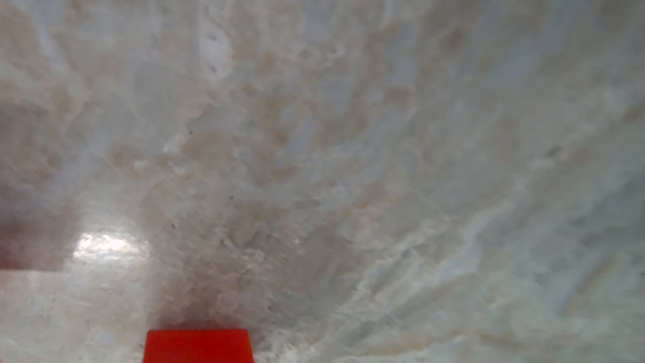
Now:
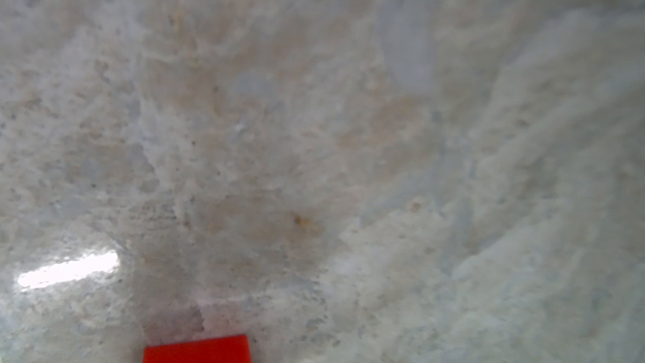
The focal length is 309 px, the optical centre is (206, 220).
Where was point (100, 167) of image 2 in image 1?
out of view
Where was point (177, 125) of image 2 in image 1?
out of view
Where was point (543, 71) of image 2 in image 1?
out of view
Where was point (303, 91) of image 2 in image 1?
out of view
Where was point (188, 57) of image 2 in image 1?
out of view
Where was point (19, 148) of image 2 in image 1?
out of view
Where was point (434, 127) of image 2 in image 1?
out of view
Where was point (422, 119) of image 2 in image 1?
out of view
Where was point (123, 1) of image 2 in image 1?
out of view
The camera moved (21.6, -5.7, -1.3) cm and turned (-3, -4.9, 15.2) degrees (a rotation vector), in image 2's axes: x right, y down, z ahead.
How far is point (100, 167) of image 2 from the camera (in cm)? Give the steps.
Match in image 1: out of view, so can't triangulate
Depth by eye ≈ 7.3 cm
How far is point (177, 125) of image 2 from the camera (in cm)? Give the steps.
Match in image 1: out of view, so can't triangulate
Depth by eye ≈ 6.9 cm
